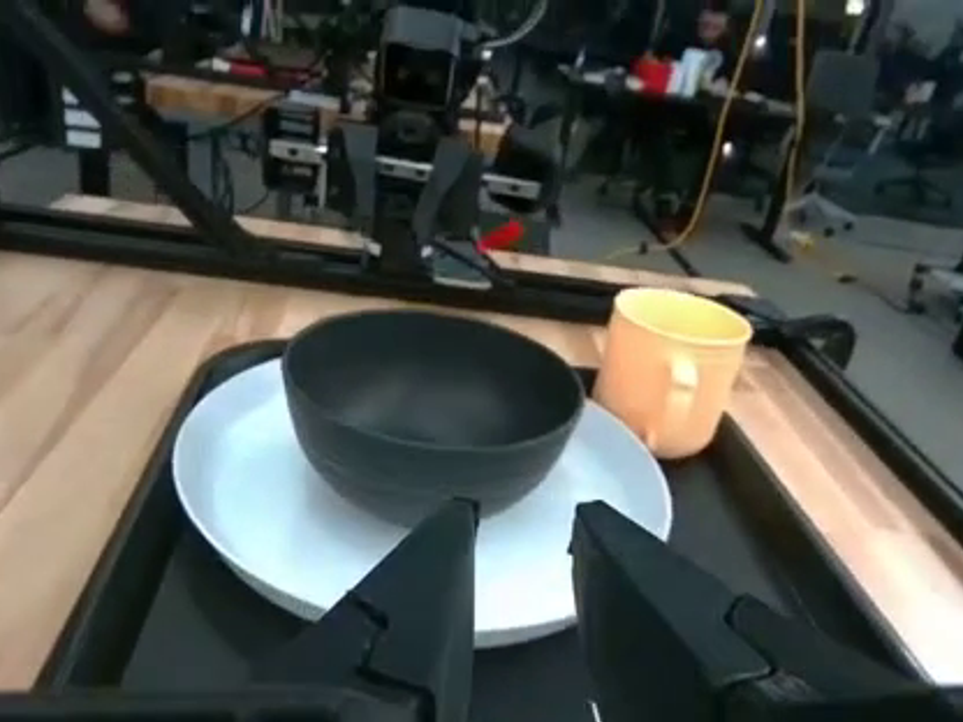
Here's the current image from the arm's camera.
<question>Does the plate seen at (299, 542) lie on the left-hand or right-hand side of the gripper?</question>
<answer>Left.</answer>
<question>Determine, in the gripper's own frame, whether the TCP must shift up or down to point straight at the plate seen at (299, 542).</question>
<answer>Down.</answer>
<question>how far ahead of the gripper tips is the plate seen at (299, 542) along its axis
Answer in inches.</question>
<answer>Approx. 8.6 inches.</answer>
